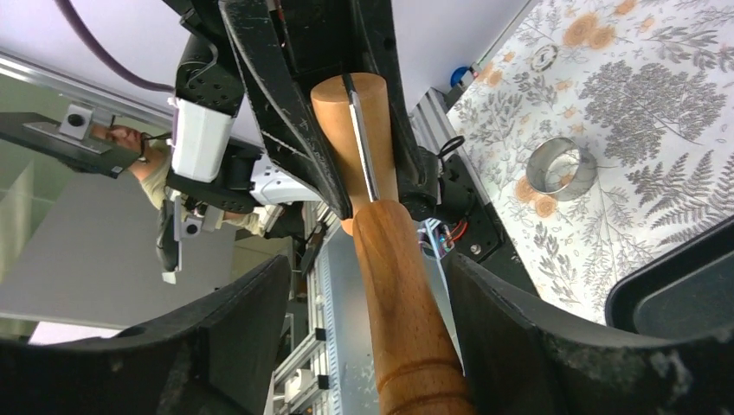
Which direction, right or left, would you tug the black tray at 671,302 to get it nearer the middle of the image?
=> left
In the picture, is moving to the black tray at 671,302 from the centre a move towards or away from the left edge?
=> away from
